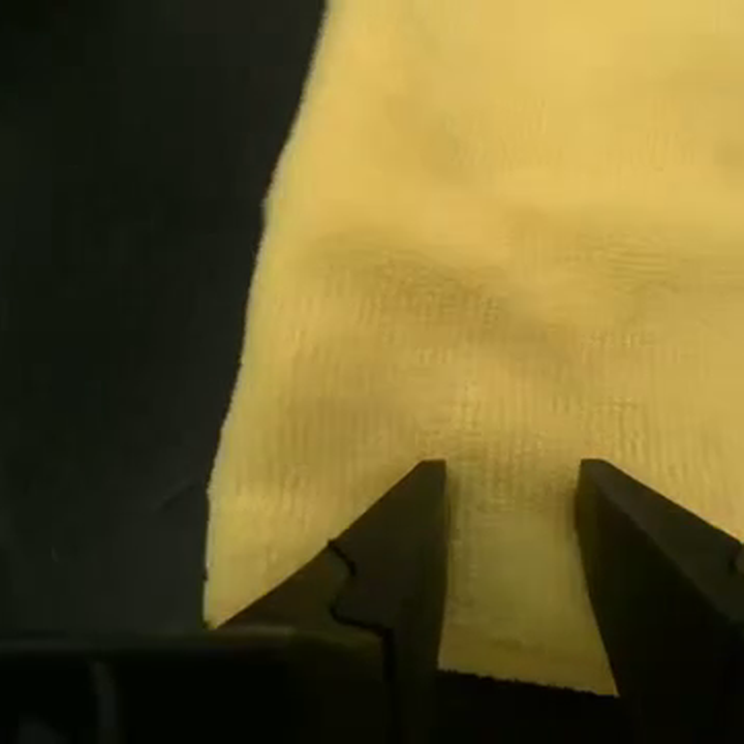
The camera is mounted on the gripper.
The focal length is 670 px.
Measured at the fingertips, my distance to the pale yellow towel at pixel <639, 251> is 5.3 cm.
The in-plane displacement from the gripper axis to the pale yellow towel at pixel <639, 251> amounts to 2.5 cm right and 3.5 cm up.
